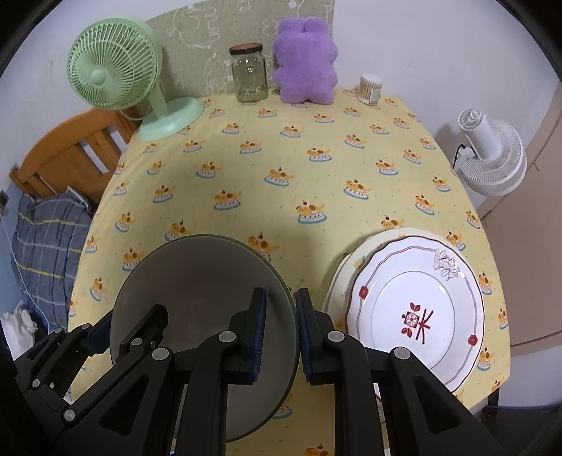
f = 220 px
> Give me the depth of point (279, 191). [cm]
~29.3cm.
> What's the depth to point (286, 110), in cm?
~39.4cm.
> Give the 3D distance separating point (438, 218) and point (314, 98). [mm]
~344mm.
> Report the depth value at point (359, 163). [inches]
~12.4in.
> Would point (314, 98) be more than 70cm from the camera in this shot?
No.
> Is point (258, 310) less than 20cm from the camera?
Yes.
